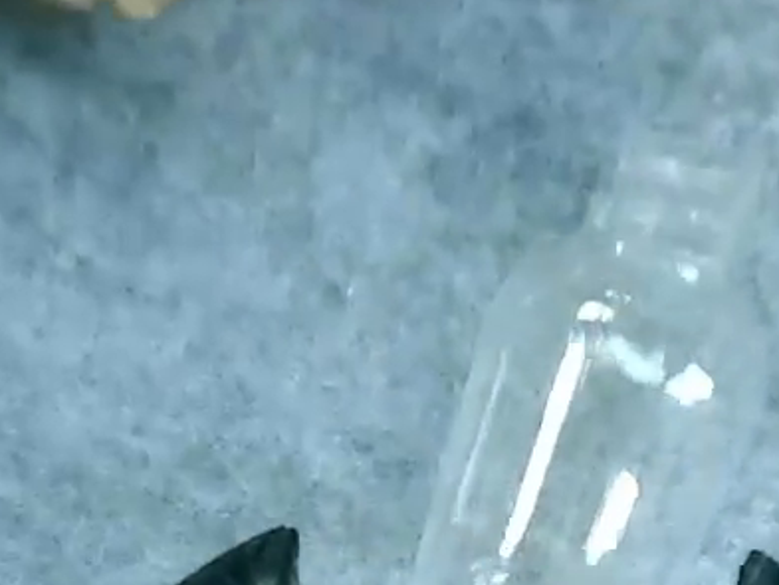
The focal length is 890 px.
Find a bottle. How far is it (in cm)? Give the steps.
Pixel: (611, 405)
Endpoints: (448, 443), (708, 523)
Size in the image = sqrt((708 - 448)^2 + (523 - 443)^2) = 272 px
Physical size: about 5.1 cm
Distance from the camera = focal length * physical size / size in the image = 890 * 5.1 / 272 = 16.7 cm
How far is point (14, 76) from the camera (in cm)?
13.9
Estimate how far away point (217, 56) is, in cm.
13.6
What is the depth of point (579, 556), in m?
0.174
